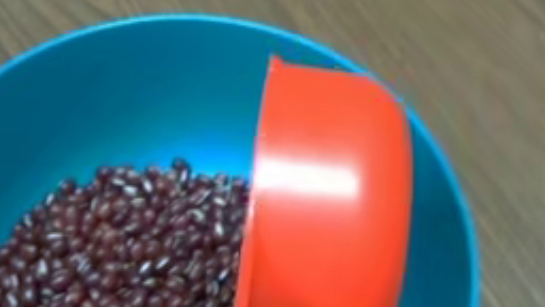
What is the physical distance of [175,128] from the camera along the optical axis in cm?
27.0

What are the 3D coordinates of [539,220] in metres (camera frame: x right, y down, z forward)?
(0.131, 0.033, 0.340)

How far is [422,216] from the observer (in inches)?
8.81

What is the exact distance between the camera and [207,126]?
0.888 ft

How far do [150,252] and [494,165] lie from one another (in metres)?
0.199

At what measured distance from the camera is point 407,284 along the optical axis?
22.6 centimetres

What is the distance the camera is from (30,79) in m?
0.229

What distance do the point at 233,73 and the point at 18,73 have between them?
0.075 metres

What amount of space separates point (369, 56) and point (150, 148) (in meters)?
0.166

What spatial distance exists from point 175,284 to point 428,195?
0.089m

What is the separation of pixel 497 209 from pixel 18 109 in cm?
22.9

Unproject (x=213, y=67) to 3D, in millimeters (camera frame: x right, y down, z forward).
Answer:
(-21, -31, 254)

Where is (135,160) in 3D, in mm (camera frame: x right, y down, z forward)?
(-54, 3, 273)

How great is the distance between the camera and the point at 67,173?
25.5 centimetres

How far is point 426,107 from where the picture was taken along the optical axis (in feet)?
1.229

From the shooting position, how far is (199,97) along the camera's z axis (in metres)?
0.262

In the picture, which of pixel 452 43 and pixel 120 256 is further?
pixel 452 43

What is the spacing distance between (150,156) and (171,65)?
4.2 cm

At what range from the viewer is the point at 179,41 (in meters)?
0.246
